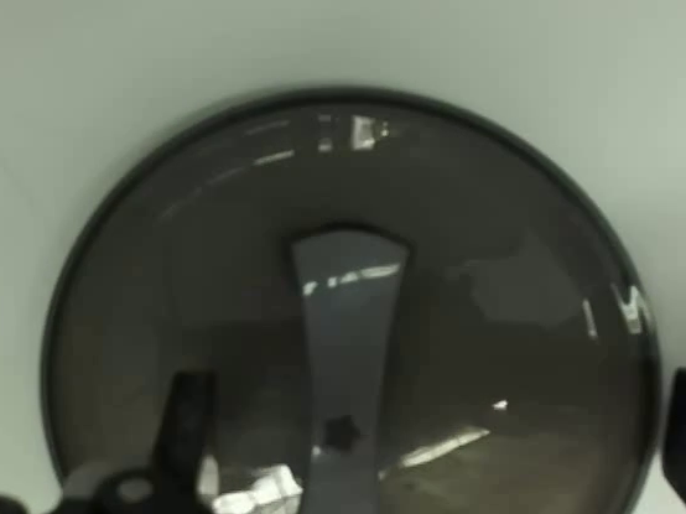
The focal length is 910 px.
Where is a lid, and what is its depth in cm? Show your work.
Pixel: (346, 253)
Endpoints: (92, 224), (650, 451)
Apparent size = √((650 - 92)² + (451 - 224)²) = 602 px
True size ≈ 10.9 cm
Depth = focal length · true size / apparent size = 910 · 10.9 / 602 = 16.5 cm
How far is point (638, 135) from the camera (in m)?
0.158
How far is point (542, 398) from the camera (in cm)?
16.2
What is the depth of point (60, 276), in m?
0.169
